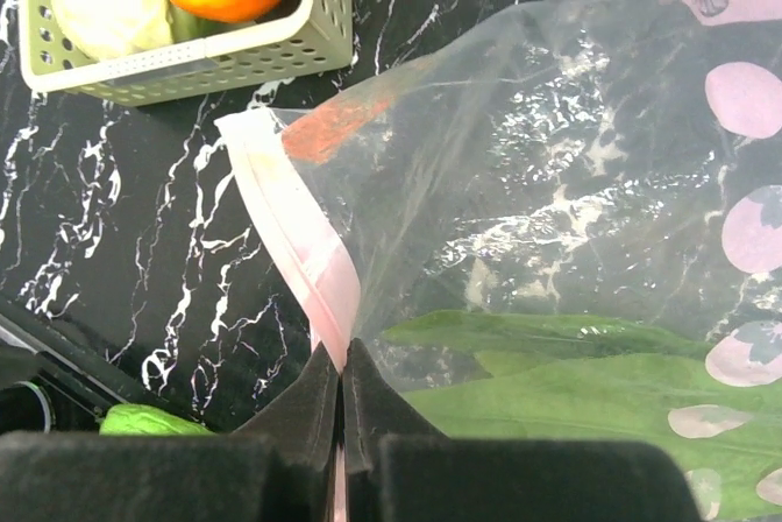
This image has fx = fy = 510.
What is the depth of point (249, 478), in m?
0.037
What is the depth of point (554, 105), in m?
0.278
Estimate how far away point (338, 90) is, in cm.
33.3
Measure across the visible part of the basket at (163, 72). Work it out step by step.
Real span ~ 21.4 cm
Edge pixels: (21, 53), (352, 53)
Span in the image = 352 - 21 = 331 px
